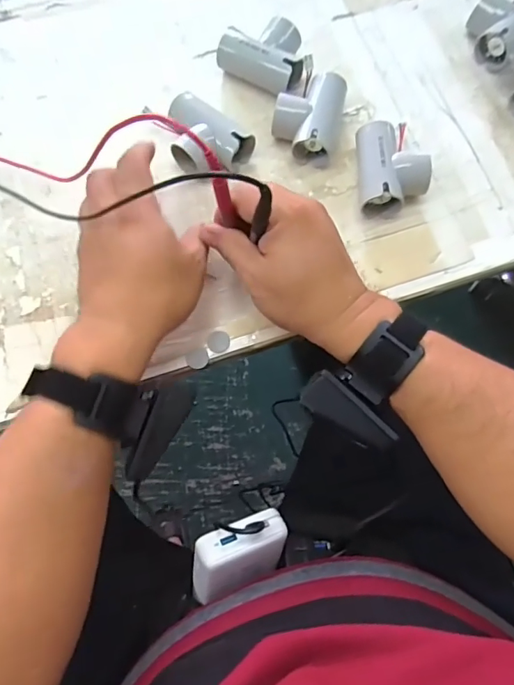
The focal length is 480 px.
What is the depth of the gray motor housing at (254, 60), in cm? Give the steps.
Edge pixels: (216, 59), (303, 59)
Real size ≈ 7.9 cm
Size in the image = 303 - 216 = 87 px
Depth = focal length × real size / size in the image = 480 × 7.9 / 87 = 43.6 cm
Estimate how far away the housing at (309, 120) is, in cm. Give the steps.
Edge pixels: (316, 74), (316, 154)
Real size ≈ 6.9 cm
Size in the image = 154 - 74 = 80 px
Depth = focal length × real size / size in the image = 480 × 6.9 / 80 = 41.4 cm
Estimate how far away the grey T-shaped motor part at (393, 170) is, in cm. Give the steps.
Edge pixels: (380, 120), (380, 205)
Real size ≈ 7.2 cm
Size in the image = 205 - 120 = 85 px
Depth = focal length × real size / size in the image = 480 × 7.2 / 85 = 40.7 cm
